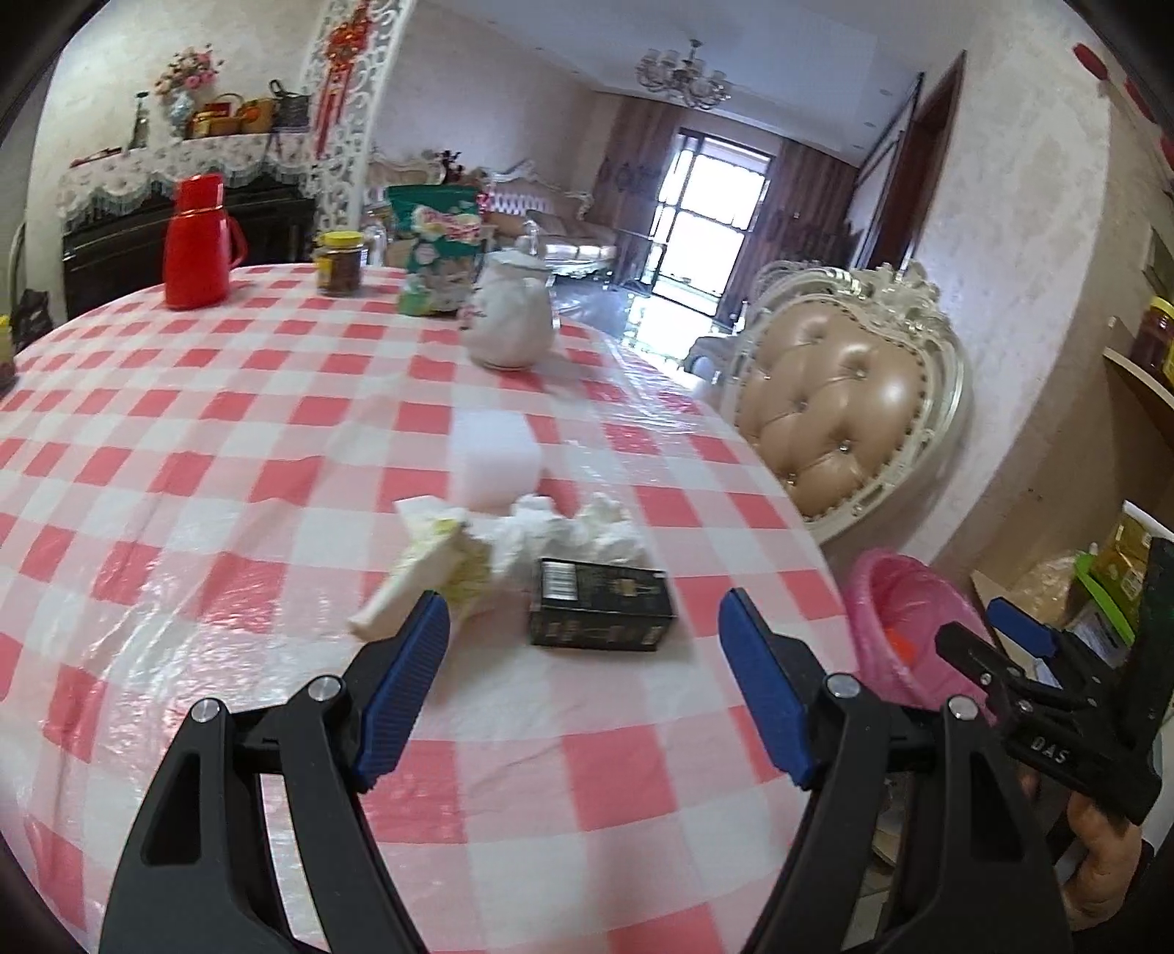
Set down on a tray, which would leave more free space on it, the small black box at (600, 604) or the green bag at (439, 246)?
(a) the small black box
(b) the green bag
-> a
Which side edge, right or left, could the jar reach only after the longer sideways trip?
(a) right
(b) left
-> a
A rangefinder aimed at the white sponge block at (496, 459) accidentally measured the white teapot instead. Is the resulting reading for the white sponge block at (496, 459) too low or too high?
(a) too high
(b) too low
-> a
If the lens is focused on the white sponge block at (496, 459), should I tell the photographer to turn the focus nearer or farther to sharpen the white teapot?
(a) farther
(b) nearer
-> a
